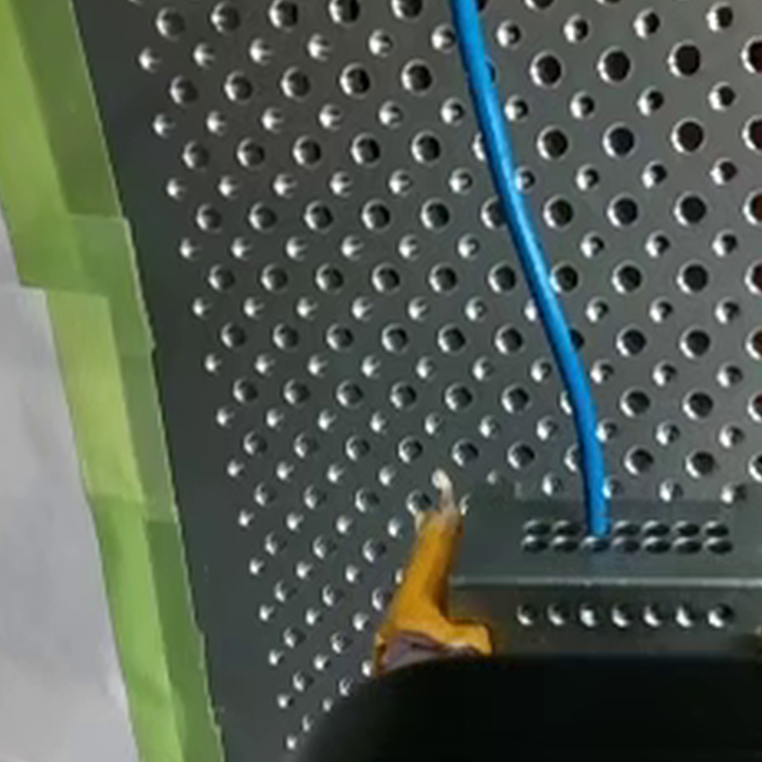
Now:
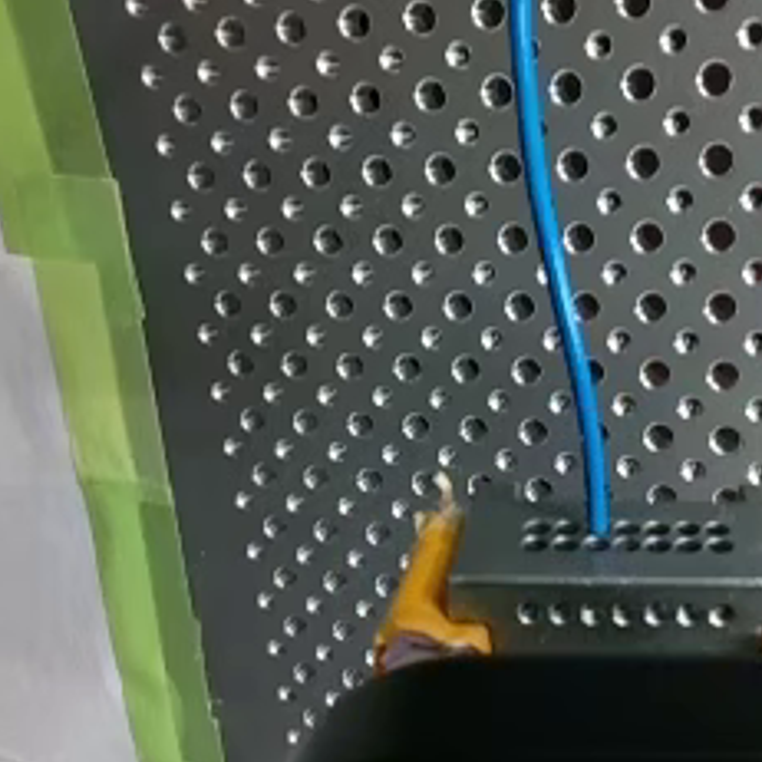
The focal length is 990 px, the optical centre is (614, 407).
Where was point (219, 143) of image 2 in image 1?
[226, 187]
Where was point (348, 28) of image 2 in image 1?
[349, 85]
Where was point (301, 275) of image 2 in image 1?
[304, 310]
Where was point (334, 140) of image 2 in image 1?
[336, 186]
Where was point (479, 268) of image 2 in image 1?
[472, 305]
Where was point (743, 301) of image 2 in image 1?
[716, 338]
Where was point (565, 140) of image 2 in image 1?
[552, 190]
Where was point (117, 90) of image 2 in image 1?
[129, 135]
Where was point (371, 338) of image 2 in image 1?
[369, 367]
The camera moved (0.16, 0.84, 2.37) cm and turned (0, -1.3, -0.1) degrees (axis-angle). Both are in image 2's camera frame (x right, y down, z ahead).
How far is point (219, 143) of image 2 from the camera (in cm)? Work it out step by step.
Match in image 1: (226, 187)
Lens distortion: small
With the camera's turn undone = (226, 187) rotated by (0, 1.3, 0.1) degrees = (252, 188)
Shift in y = 188 - 143 = 45 px
Pixels from centre = 188 - 407 = -219 px
Depth = (focal length · move down - pixels from centre · move ahead) / shift = (990 · 0.84 - (-219) · 2.37) / 45 = (831.6 - (-519.03)) / 45 = 1350.63 / 45 = 30.0 cm
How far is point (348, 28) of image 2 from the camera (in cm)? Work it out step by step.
Match in image 1: (349, 85)
Lens distortion: small
With the camera's turn undone = (349, 85) rotated by (0, 1.3, 0.1) degrees = (373, 86)
Shift in y = 86 - 28 = 58 px
Pixels from centre = 86 - 407 = -321 px
Depth = (focal length · move down - pixels from centre · move ahead) / shift = (990 · 0.84 - (-321) · 2.37) / 58 = (831.6 - (-760.77)) / 58 = 1592.37 / 58 = 27.5 cm
